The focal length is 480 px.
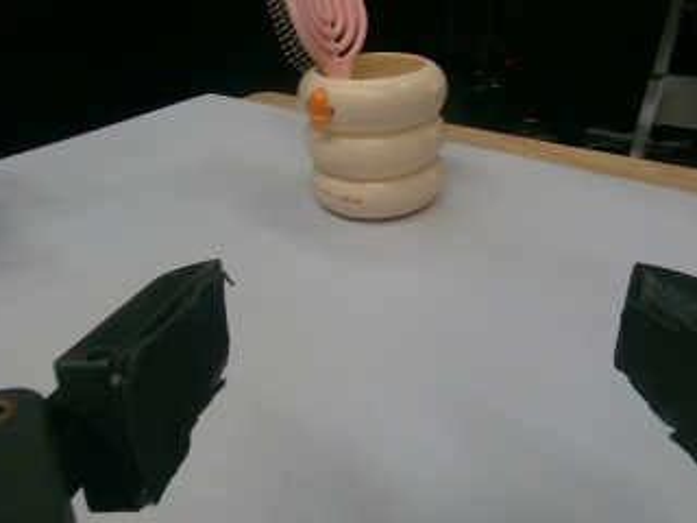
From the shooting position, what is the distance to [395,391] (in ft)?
0.715

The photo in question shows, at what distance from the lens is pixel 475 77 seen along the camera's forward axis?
66.72 inches

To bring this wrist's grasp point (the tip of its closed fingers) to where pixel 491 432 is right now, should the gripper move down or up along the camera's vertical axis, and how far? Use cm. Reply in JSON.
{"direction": "down", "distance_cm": 6.5}

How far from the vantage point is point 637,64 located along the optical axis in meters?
1.653

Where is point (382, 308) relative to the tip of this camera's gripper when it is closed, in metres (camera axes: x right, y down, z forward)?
(0.004, 0.020, 0.155)

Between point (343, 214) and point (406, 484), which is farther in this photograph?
point (343, 214)

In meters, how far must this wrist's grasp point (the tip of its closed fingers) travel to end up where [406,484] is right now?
0.105

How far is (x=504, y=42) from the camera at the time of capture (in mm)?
1766

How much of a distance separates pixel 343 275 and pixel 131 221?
0.191m

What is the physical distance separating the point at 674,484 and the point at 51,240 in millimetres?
407

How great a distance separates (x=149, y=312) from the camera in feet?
0.243

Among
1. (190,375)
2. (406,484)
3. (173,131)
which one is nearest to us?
(190,375)

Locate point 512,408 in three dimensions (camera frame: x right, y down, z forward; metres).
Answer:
(0.072, 0.064, 0.203)

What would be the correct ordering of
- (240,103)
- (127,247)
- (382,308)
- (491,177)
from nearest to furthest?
(382,308)
(127,247)
(491,177)
(240,103)

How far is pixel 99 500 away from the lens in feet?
0.226

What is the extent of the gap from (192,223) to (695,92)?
62.22 inches

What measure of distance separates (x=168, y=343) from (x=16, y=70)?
0.733m

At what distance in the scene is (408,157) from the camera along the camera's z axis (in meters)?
0.318

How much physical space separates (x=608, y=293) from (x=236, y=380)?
20.6cm

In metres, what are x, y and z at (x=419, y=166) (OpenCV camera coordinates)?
(0.050, -0.066, 0.328)

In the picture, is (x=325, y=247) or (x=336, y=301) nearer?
(x=336, y=301)

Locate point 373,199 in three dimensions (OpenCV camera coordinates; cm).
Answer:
(1.8, -4.3, 32.9)

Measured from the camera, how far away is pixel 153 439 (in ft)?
0.228

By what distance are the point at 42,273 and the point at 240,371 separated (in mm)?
183

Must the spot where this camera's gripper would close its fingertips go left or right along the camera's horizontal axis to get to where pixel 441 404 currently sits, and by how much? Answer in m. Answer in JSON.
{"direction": "right", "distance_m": 0.026}

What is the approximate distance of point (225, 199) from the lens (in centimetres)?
39.8

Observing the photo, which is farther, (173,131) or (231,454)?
(173,131)
